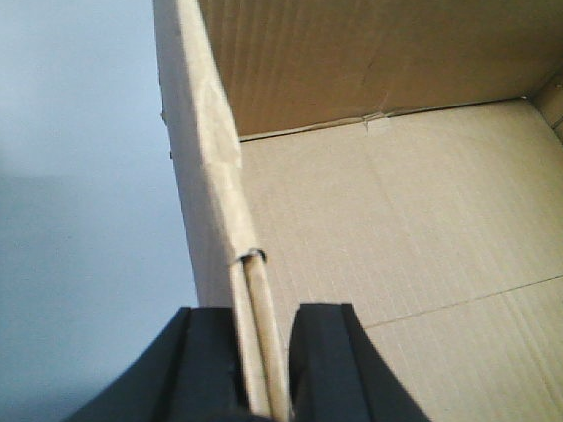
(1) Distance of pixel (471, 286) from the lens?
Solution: 0.326 metres
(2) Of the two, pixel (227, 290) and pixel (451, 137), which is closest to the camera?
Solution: pixel (227, 290)
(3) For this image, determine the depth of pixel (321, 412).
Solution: 0.074 metres
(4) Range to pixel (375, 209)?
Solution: 0.340 metres
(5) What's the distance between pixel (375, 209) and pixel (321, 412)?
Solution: 0.274 metres
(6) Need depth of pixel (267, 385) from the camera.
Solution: 0.084 metres
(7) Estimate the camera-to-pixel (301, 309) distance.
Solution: 0.102 metres
